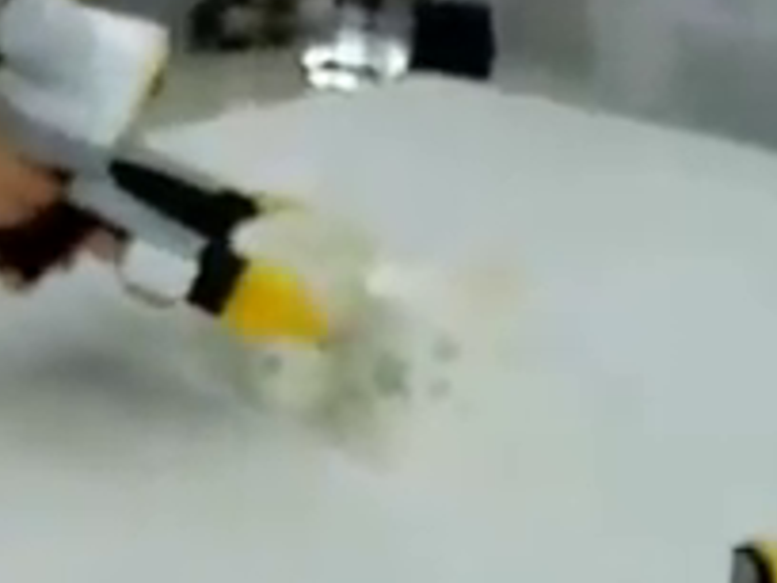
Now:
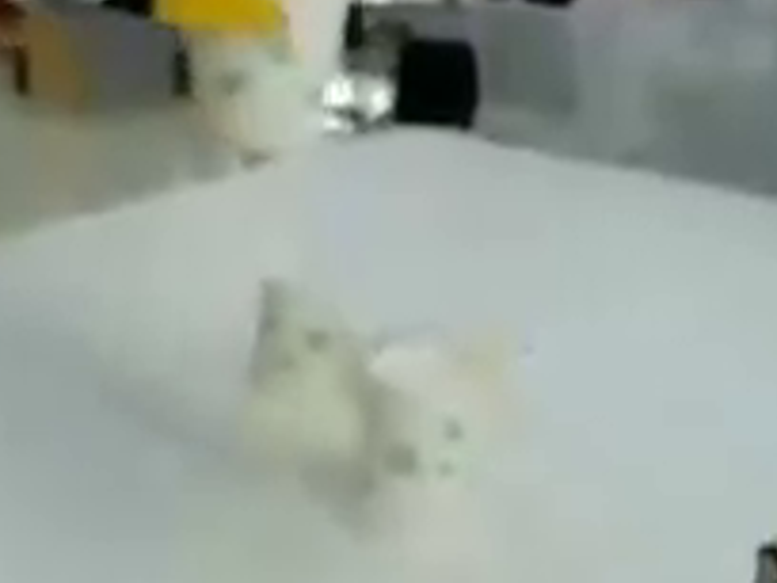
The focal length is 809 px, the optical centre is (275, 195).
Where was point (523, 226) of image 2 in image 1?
[532, 168]
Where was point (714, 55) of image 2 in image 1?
[734, 16]
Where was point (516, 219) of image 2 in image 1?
[525, 161]
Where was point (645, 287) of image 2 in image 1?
[656, 230]
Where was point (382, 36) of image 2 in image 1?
out of view
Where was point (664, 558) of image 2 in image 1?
[672, 496]
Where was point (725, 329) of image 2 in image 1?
[738, 273]
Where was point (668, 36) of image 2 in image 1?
out of view
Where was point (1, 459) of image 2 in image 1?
out of view
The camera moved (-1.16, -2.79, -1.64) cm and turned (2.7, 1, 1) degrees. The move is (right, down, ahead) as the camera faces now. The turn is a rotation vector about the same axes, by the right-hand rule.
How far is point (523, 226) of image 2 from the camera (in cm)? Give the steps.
In image 1: (532, 168)
Lens distortion: too large to triangulate
Estimated depth ≈ 83.4 cm
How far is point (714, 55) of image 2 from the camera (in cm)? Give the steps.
In image 1: (734, 16)
Lens distortion: too large to triangulate
Estimated depth ≈ 101.3 cm
